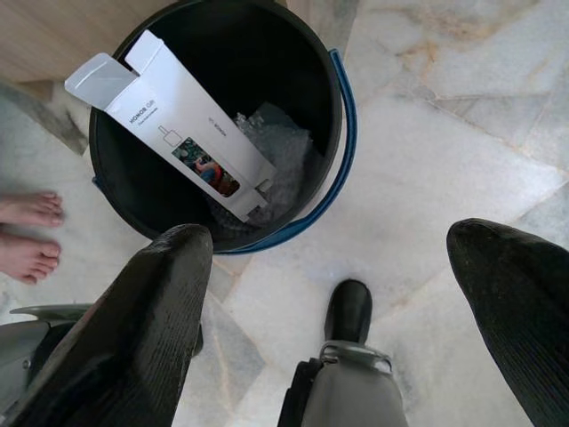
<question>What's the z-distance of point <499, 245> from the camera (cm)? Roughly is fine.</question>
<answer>8cm</answer>
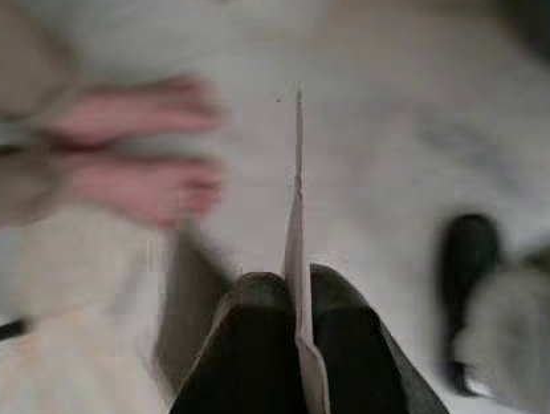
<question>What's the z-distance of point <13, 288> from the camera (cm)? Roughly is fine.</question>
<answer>75cm</answer>
